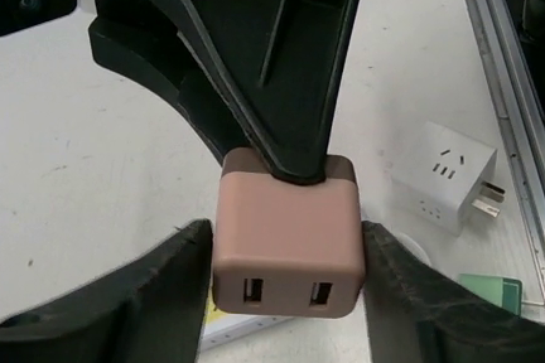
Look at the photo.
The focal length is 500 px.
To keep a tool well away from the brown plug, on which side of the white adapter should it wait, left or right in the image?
right
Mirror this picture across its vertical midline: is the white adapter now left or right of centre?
left
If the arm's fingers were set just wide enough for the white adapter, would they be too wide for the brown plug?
yes
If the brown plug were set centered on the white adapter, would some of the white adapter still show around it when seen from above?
yes
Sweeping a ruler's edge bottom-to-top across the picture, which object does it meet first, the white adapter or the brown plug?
the brown plug
